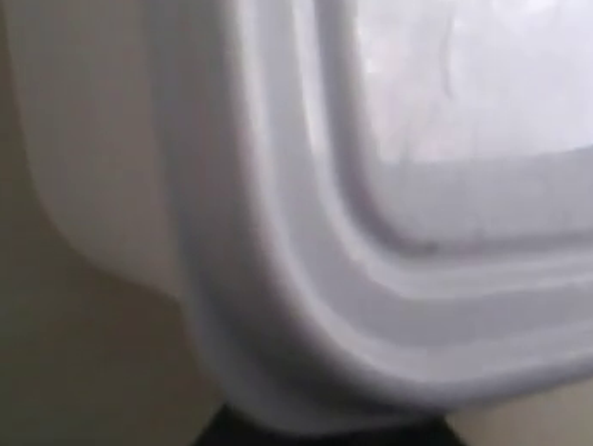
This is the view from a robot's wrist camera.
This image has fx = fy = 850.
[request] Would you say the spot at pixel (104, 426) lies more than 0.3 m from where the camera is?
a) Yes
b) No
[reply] b
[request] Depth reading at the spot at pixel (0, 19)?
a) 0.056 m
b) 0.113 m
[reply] b
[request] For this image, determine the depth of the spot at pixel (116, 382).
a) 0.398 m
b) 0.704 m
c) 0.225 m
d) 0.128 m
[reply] d
